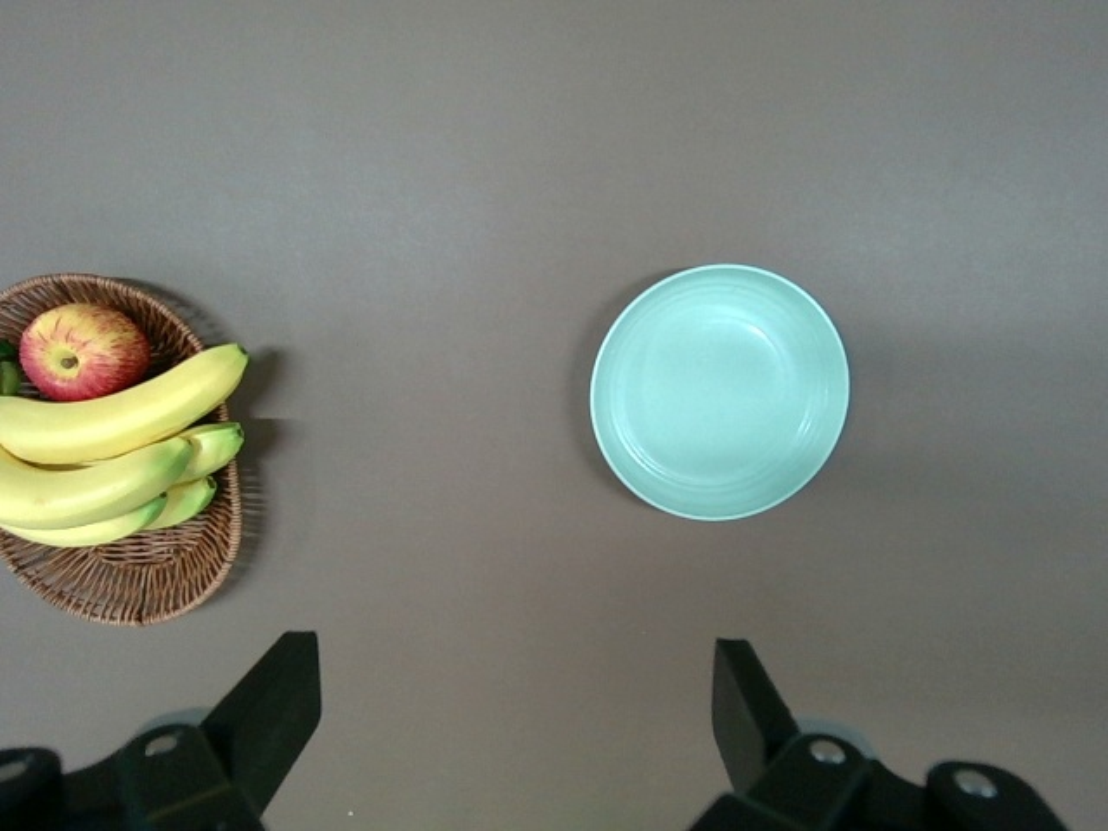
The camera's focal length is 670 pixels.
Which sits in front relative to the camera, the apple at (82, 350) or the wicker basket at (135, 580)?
The apple
